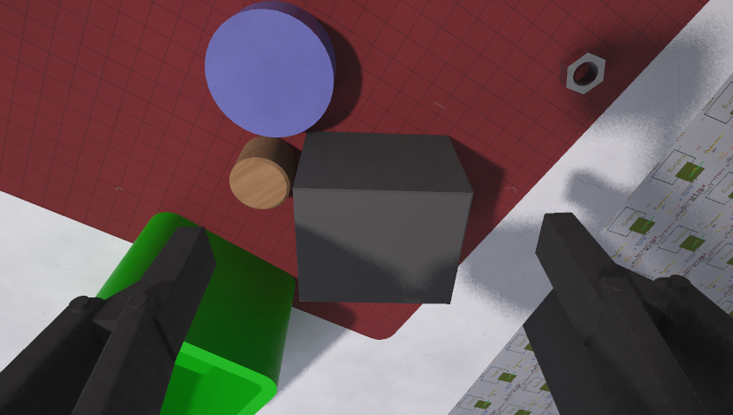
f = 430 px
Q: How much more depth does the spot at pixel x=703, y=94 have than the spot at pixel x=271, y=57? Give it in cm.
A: 4 centimetres.
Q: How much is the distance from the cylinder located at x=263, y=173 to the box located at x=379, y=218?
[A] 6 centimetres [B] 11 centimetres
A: A
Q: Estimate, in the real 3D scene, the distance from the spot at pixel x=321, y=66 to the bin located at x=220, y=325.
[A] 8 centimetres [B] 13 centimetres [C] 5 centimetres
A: B
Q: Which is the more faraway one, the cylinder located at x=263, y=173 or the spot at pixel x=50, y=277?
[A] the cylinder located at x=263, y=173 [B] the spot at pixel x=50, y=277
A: B
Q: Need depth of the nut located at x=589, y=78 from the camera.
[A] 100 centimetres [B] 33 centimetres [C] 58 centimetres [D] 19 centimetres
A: D
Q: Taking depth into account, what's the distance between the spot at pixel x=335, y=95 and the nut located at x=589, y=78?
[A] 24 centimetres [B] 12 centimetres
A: B
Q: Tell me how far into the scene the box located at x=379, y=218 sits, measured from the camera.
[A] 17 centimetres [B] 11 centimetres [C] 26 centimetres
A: A
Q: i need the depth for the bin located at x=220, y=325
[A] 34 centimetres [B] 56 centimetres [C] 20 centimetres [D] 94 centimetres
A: C
